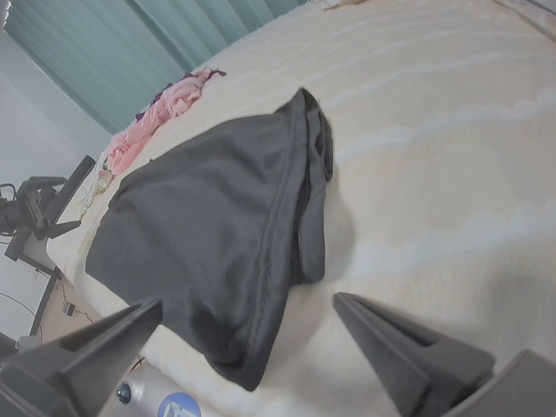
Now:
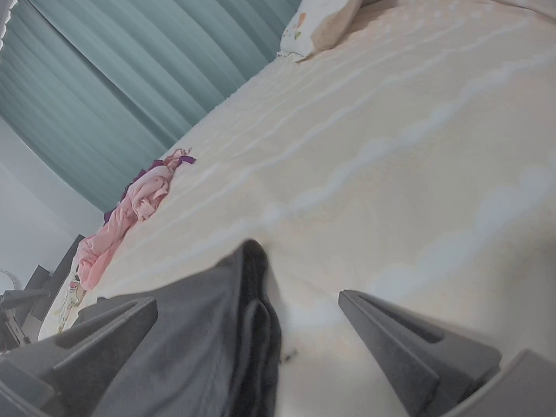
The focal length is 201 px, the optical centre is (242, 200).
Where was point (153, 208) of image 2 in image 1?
[187, 106]
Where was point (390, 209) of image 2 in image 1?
[350, 75]
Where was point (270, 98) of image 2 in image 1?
[297, 33]
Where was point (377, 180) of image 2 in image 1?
[348, 67]
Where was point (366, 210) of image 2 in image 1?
[339, 77]
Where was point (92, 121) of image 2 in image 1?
[111, 43]
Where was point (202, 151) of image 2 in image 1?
[231, 68]
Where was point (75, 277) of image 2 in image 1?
[103, 168]
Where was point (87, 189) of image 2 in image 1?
[98, 112]
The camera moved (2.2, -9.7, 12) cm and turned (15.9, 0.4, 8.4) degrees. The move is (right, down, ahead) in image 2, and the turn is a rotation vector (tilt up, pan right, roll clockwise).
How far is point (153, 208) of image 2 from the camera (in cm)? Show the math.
Match in image 1: (187, 106)
Lens distortion: too large to triangulate
Depth ≈ 42.2 cm
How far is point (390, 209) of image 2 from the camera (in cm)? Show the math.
Match in image 1: (350, 75)
Lens distortion: too large to triangulate
Depth ≈ 8.6 cm
